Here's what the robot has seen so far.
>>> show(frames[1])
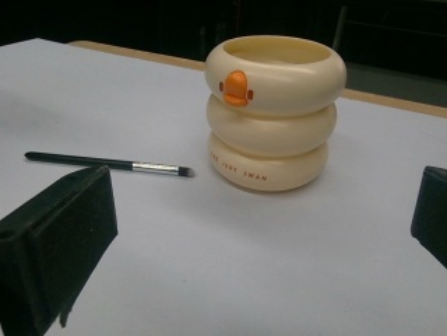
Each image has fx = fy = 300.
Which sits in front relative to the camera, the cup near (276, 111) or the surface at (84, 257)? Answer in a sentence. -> Between the cup near (276, 111) and the surface at (84, 257), the lens is nearest to the surface at (84, 257).
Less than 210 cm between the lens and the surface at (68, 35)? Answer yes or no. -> yes
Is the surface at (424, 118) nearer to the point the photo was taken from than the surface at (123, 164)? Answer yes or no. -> no
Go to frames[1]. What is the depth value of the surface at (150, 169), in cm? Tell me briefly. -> The depth of the surface at (150, 169) is 26.2 cm.
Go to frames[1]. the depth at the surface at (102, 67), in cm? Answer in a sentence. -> The image puts the surface at (102, 67) at a depth of 48.3 cm.
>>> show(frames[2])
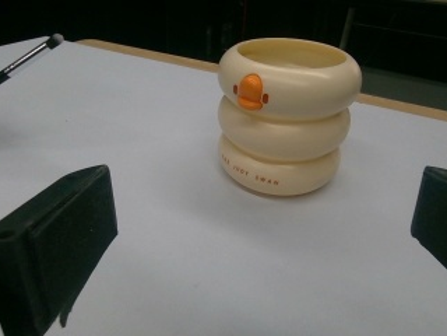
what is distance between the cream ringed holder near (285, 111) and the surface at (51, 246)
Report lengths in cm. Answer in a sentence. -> The distance of the cream ringed holder near (285, 111) from the surface at (51, 246) is about 15.5 cm.
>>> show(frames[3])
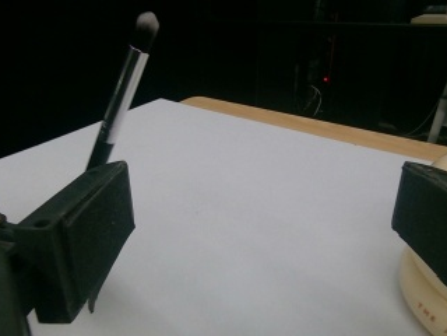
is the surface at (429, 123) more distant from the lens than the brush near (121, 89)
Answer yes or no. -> yes
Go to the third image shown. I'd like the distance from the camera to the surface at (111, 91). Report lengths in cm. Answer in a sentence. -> Relative to the camera, the surface at (111, 91) sits at a depth of 134.5 cm.
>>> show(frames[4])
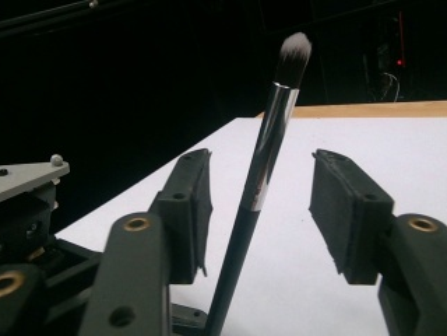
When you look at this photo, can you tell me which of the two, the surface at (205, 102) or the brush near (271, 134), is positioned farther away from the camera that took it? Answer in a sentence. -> In terms of distance to the camera, between the surface at (205, 102) and the brush near (271, 134) the larger belongs to the surface at (205, 102).
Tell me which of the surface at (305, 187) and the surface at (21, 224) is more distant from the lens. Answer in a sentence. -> In terms of distance to the camera, between the surface at (305, 187) and the surface at (21, 224) the larger belongs to the surface at (305, 187).
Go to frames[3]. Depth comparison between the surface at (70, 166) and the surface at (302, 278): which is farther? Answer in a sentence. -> Of the surface at (70, 166) and the surface at (302, 278), the one with the larger depth is the surface at (70, 166).
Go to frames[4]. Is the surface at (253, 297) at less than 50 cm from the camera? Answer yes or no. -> yes
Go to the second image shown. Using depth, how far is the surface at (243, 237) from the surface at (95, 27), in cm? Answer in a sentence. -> The distance of the surface at (243, 237) from the surface at (95, 27) is about 164.2 cm.
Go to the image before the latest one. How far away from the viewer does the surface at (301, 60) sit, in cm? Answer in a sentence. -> The distance between the lens and the surface at (301, 60) is 178.1 cm.
